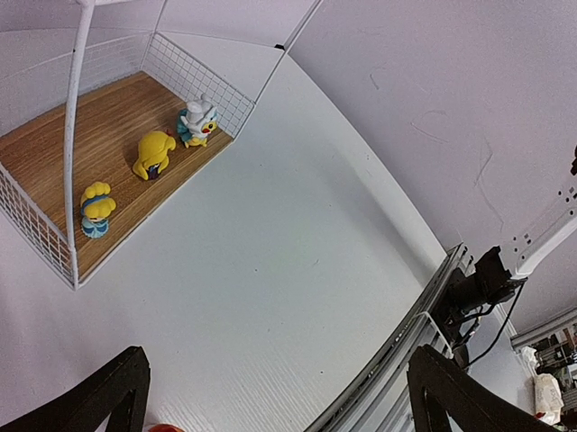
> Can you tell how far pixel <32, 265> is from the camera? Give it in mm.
209 mm
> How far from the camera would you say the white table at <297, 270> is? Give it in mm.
375 mm
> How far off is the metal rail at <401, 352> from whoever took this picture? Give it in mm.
374 mm
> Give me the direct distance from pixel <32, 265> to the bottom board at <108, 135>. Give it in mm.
178 mm
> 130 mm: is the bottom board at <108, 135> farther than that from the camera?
yes
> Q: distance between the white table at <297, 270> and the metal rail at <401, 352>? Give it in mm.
192 mm
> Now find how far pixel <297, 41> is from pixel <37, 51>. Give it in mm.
701 mm
